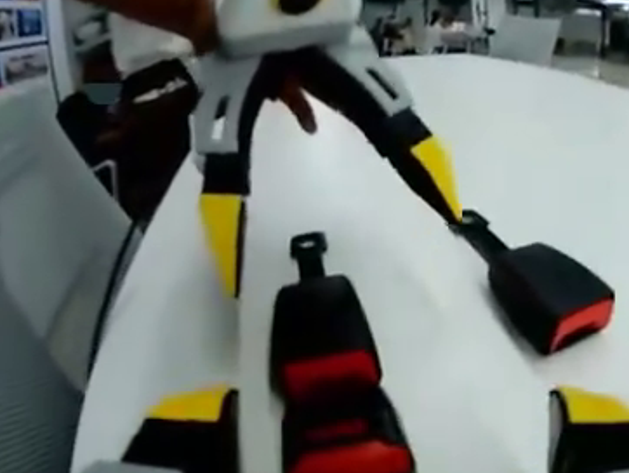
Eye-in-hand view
Tell me how far into the scene the point at (235, 89) sits, measured from the camera. Answer: Roughly 18.2 cm.
What distance is the point at (251, 254) from the camera at? Answer: It's 29.2 cm away.
depth from camera for the point at (395, 402) Answer: I'd estimate 15.8 cm.
depth check: the point at (287, 367) vs the point at (70, 294), which is farther Answer: I think the point at (70, 294).
How far away does the point at (193, 99) sit from the point where this was shot? Answer: Depth: 102.9 cm.
